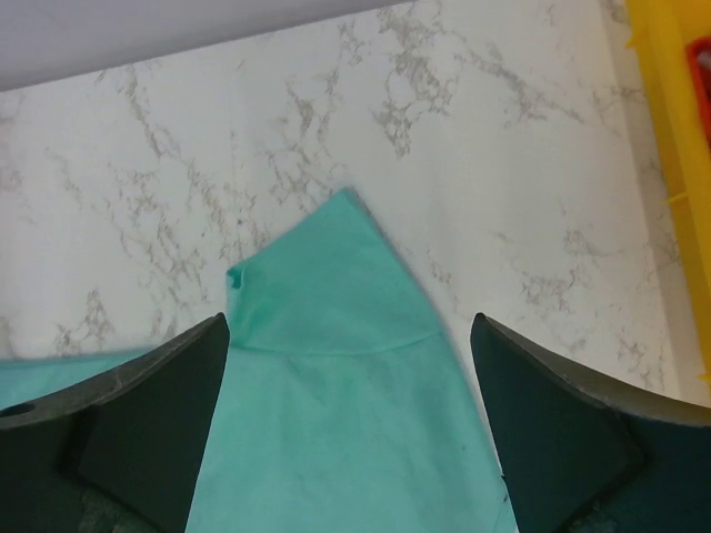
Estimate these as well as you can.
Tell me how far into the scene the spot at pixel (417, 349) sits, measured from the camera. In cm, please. 34.6 centimeters
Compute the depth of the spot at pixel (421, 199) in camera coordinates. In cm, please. 35.6 centimeters
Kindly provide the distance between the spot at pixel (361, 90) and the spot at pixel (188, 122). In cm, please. 16.5 centimeters
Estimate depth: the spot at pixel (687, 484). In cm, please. 5.5 centimeters
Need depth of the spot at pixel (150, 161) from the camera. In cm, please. 40.8 centimeters
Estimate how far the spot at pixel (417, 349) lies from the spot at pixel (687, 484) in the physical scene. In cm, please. 29.3 centimeters
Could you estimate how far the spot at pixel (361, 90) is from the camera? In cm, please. 37.4 centimeters
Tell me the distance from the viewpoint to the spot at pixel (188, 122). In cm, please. 40.4 centimeters
